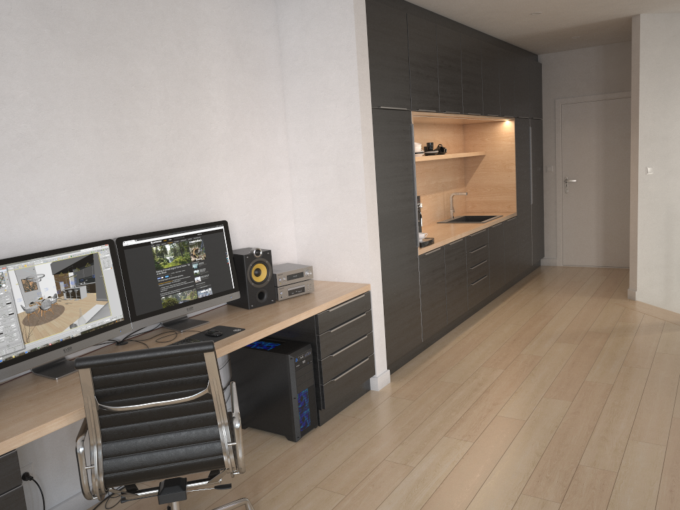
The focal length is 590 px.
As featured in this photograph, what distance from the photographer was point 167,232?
3.07 meters

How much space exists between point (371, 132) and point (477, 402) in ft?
6.14

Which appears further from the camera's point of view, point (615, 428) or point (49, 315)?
point (615, 428)

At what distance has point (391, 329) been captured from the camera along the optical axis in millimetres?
4200

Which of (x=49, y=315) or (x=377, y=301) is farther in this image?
(x=377, y=301)

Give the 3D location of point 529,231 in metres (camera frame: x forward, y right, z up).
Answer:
(7.16, 2.30, 0.29)

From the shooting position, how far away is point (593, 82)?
714cm

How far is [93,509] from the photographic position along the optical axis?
2.83m

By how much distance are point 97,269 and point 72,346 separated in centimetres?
37

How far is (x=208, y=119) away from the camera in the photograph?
347 cm

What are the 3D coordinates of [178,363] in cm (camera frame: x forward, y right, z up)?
(208, -57, -38)

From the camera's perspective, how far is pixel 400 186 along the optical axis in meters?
4.25

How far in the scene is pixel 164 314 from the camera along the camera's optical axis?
3.03 meters

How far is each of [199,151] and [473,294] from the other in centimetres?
315

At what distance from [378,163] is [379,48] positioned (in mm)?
760

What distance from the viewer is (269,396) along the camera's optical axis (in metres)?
3.43

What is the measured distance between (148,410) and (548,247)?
6.62 metres

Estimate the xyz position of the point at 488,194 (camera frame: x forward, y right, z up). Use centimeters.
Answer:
(682, 172, 70)

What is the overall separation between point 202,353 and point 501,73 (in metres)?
5.05

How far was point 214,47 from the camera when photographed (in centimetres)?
349

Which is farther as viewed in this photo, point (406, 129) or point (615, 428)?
point (406, 129)

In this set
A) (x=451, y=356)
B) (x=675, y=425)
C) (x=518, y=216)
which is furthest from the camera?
(x=518, y=216)

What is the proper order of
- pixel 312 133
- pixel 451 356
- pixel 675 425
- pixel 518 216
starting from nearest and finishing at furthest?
pixel 675 425
pixel 312 133
pixel 451 356
pixel 518 216
